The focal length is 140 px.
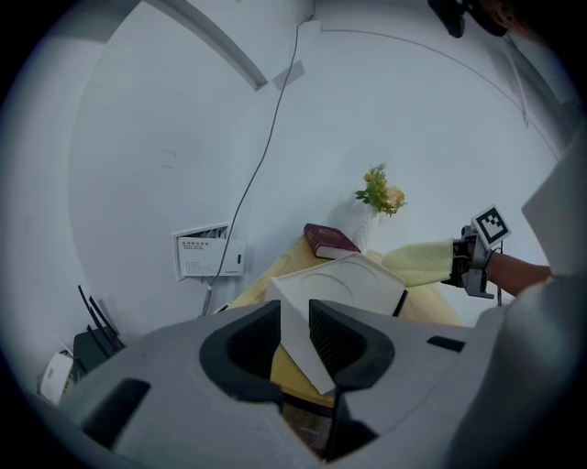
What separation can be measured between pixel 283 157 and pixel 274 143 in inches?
3.86

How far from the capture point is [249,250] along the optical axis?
83.6cm

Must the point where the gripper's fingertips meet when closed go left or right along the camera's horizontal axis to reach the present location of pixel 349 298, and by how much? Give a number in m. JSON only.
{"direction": "right", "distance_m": 0.075}

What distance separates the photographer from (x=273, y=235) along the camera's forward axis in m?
0.763

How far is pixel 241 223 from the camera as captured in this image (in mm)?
751

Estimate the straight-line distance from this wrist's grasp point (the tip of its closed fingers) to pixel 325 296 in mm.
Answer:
81

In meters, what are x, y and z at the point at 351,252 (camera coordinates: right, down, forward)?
(0.194, 0.059, 0.436)

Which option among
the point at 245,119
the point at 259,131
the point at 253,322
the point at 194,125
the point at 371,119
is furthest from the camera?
the point at 259,131

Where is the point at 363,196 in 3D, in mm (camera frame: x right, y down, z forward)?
(257, -140, 463)

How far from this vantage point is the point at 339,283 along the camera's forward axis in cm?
21.0

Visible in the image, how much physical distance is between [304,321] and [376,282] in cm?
18.0

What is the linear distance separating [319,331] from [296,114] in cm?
84.7

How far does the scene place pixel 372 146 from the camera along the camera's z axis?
20.28 inches

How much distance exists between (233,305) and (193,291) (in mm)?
586

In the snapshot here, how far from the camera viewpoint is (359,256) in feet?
0.996

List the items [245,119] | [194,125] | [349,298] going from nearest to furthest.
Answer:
1. [349,298]
2. [194,125]
3. [245,119]

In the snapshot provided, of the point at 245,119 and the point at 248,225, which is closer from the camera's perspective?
the point at 245,119

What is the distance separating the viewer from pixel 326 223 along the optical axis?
2.165 ft

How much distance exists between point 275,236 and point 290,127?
588mm

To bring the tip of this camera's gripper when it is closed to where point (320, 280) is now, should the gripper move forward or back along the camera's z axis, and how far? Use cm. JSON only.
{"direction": "forward", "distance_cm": 9.5}

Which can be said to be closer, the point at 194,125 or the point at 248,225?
the point at 194,125

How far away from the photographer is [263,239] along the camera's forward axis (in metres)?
0.787

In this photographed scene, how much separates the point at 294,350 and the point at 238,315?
0.119 m

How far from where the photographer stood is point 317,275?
214 millimetres

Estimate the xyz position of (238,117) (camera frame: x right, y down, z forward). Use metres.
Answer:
(-0.259, -0.551, 0.509)

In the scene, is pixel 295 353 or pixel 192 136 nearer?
pixel 295 353

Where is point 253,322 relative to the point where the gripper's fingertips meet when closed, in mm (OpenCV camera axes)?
(-30, -4, -42)
